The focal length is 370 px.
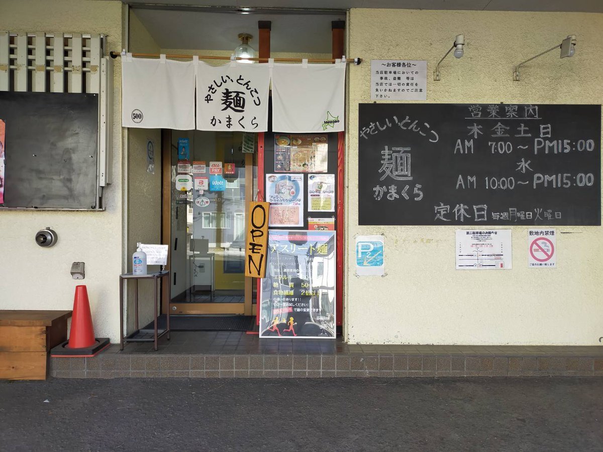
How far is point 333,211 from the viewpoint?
16.1ft

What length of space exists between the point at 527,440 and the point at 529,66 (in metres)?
4.03

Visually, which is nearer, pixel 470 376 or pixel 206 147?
pixel 470 376

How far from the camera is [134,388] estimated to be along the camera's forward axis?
12.3 feet

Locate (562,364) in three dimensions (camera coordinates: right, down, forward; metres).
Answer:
(2.84, 1.51, 4.06)

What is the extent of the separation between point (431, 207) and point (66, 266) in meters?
4.32

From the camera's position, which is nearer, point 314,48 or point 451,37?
point 451,37

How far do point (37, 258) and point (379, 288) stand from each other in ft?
13.0

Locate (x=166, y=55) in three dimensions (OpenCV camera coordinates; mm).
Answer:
(-1513, -1906, 4160)

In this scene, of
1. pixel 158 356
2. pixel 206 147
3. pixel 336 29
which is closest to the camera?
pixel 158 356

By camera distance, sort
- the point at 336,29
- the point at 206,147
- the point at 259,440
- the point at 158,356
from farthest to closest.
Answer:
the point at 206,147, the point at 336,29, the point at 158,356, the point at 259,440

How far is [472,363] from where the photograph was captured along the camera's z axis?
4.05 meters

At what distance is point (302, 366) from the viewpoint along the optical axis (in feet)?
13.2

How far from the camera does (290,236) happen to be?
4.70 meters

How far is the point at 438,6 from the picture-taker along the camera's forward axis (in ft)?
14.3

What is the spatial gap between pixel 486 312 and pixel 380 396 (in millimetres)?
1768

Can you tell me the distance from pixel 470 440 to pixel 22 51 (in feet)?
19.2

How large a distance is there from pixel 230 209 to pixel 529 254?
4.19 meters

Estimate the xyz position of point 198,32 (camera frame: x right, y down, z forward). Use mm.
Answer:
(-1419, -2675, 5141)

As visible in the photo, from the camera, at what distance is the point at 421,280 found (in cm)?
444

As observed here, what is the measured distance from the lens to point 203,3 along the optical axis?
14.5ft

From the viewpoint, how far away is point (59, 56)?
4172mm

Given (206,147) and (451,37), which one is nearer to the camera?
(451,37)
